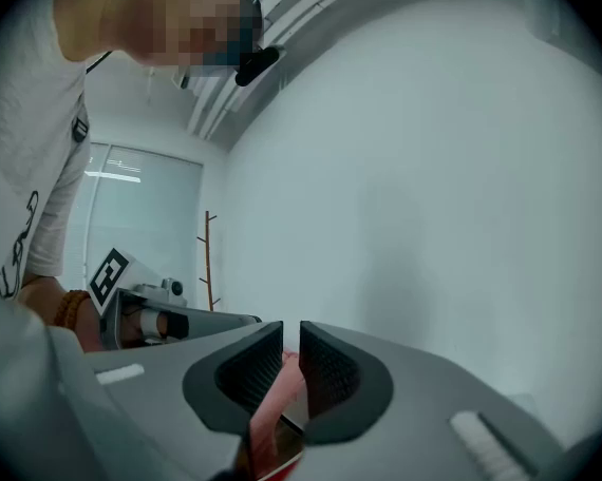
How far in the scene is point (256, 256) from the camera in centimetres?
106.4

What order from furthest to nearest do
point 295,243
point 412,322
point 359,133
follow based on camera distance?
point 295,243
point 359,133
point 412,322

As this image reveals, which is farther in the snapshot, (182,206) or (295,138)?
(182,206)

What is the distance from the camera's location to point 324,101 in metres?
0.76

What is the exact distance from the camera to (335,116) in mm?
700

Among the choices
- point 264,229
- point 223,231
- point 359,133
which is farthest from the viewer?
point 223,231

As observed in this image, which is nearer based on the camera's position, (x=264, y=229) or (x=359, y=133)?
(x=359, y=133)

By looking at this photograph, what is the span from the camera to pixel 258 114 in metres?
1.34

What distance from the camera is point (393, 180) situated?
0.50m

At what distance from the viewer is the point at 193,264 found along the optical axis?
1.15m

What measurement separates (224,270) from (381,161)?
1.21 metres

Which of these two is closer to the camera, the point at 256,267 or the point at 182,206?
the point at 256,267

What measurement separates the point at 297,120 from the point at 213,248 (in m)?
1.13

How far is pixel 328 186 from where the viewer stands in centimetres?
70.0

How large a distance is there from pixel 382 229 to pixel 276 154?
0.88 metres

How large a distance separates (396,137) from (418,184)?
0.21m

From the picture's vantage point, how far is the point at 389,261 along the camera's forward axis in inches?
19.41

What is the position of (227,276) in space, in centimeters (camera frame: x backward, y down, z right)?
(-113.9, 27.8, -56.5)

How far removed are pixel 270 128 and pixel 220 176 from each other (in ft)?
2.26

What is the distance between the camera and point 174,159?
148.7cm

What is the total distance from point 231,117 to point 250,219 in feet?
3.79

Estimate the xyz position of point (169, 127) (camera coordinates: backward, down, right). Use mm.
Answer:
(-1175, -1208, -1351)

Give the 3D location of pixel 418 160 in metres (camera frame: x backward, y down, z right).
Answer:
(-0.439, -0.270, 0.393)
